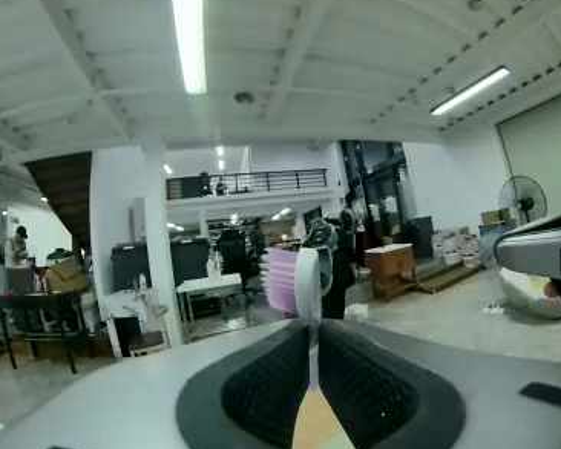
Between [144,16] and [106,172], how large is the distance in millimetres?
2408

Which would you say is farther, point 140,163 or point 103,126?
point 140,163

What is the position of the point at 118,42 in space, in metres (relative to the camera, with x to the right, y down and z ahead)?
(-1.397, -1.462, 1.411)

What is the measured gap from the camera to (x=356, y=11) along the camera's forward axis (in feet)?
4.515

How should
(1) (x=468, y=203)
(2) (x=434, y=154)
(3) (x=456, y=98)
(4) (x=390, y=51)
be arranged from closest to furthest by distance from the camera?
(4) (x=390, y=51)
(3) (x=456, y=98)
(1) (x=468, y=203)
(2) (x=434, y=154)

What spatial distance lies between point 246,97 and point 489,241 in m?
4.218

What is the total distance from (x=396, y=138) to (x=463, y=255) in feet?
8.123

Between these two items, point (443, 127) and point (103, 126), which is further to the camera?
point (443, 127)

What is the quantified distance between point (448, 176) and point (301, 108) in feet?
11.321

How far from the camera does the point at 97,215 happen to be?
2715 millimetres

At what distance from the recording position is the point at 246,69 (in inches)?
81.74

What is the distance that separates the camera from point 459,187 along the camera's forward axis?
382.7 cm

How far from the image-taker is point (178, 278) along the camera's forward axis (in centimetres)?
291.9

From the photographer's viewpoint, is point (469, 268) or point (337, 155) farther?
point (337, 155)

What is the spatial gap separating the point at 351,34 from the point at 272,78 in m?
0.974

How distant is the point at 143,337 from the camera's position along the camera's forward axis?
1970 millimetres

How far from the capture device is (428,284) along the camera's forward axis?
118.78 inches

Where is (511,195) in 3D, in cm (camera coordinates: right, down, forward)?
(309.7, -34.2, 222.3)

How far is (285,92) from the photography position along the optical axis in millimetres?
2262

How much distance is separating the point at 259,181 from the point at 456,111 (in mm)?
5135

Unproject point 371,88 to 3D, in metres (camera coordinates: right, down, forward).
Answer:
(1.142, -1.755, 2.523)

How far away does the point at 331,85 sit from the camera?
2443 mm

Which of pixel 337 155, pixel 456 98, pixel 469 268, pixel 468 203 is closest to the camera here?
pixel 456 98
